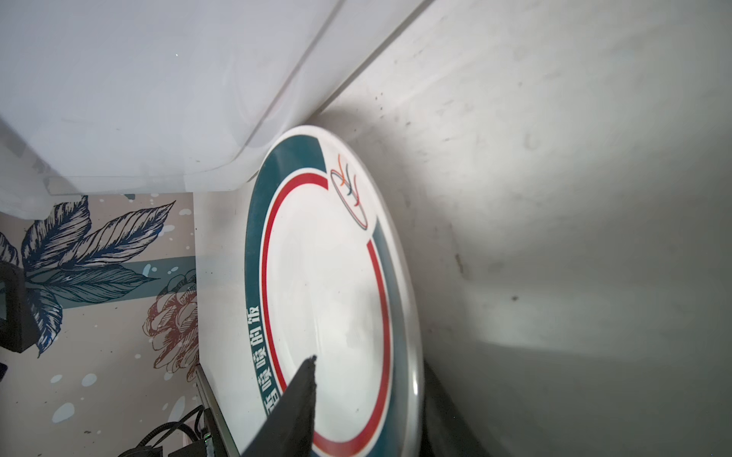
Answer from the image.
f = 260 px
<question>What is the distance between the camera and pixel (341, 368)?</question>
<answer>Approx. 5.0 in.</answer>
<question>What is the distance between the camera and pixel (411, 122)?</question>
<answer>Approx. 3.4 in.</answer>
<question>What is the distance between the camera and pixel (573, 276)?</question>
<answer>Approx. 2.3 in.</answer>
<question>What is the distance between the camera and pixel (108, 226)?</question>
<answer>Approx. 23.8 in.</answer>
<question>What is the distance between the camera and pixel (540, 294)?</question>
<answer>Approx. 2.5 in.</answer>
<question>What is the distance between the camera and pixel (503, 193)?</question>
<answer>Approx. 2.6 in.</answer>
